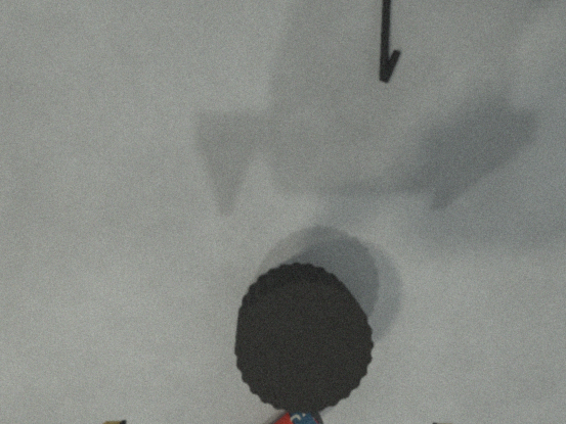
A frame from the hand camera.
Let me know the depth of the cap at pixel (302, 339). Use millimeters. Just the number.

168

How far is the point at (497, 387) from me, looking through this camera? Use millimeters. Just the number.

210

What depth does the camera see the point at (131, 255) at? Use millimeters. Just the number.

192

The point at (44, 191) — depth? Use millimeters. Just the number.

187

